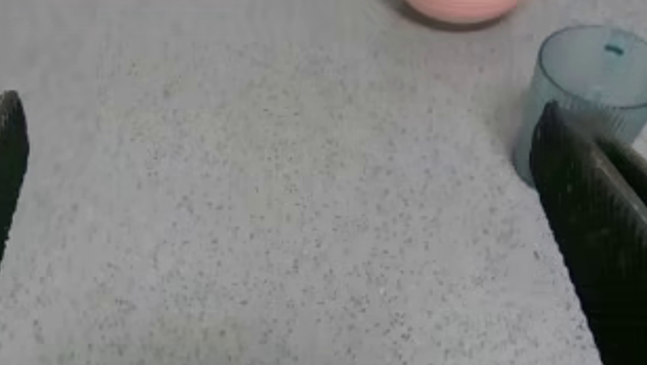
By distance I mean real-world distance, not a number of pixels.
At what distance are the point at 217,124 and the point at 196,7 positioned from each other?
173mm

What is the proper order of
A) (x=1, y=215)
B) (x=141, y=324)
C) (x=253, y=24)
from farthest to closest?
(x=253, y=24)
(x=141, y=324)
(x=1, y=215)

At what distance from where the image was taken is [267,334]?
472 mm

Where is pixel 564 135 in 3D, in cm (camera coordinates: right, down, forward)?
(3.9, -0.8, 11.9)

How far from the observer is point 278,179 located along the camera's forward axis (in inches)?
21.89

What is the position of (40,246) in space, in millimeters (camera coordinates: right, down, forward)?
(-220, 50, 505)

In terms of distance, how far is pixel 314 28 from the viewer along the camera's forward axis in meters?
0.675

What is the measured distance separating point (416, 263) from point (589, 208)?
0.408 meters

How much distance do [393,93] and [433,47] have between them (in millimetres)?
76

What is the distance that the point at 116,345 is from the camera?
1.509 ft

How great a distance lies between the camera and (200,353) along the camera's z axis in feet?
1.510

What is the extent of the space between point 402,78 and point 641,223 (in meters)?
0.546

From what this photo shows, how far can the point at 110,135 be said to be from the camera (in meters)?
0.579

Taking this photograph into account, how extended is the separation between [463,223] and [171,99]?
274mm

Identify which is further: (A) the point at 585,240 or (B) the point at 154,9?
(B) the point at 154,9

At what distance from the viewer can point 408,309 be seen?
49.1cm

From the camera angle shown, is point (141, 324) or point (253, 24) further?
point (253, 24)

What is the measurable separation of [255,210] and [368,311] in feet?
0.387

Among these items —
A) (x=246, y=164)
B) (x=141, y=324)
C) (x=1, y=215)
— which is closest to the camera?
(x=1, y=215)

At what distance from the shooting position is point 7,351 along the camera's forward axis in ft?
1.480

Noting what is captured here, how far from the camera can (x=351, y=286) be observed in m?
0.499

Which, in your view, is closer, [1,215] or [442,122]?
[1,215]

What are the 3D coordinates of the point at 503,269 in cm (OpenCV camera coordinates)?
(12.6, 6.2, 51.5)
